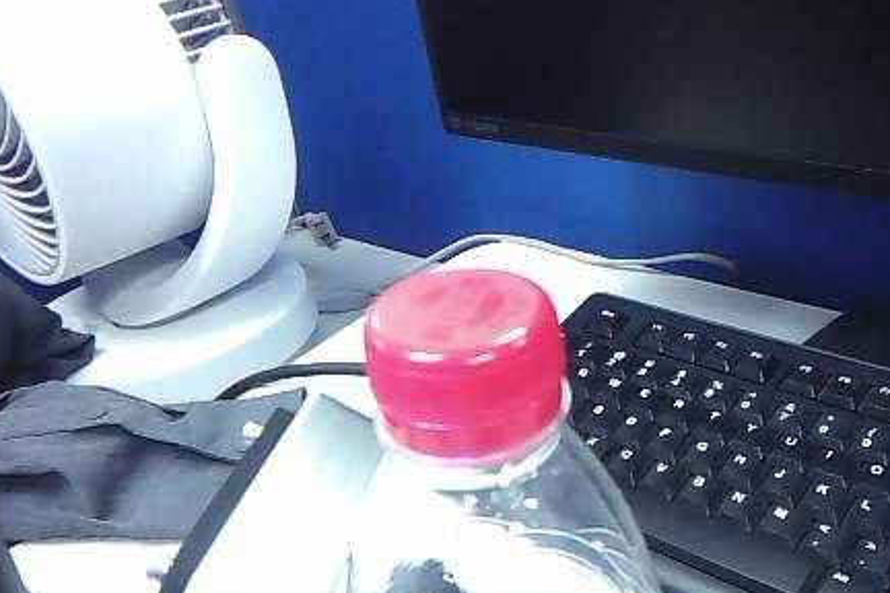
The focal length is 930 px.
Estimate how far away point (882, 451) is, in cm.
39.3
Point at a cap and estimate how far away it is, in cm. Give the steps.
Location: (464, 357)
Opposite edges: (367, 366), (567, 366)
Span in pixels = 567 - 367 = 200 px
Real span ≈ 3.5 cm
Depth = focal length * real span / span in pixels = 930 * 3.5 / 200 = 16.3 cm
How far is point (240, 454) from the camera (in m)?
0.483
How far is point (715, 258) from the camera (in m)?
0.581
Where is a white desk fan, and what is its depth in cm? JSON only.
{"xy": [69, 126], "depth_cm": 48.0}
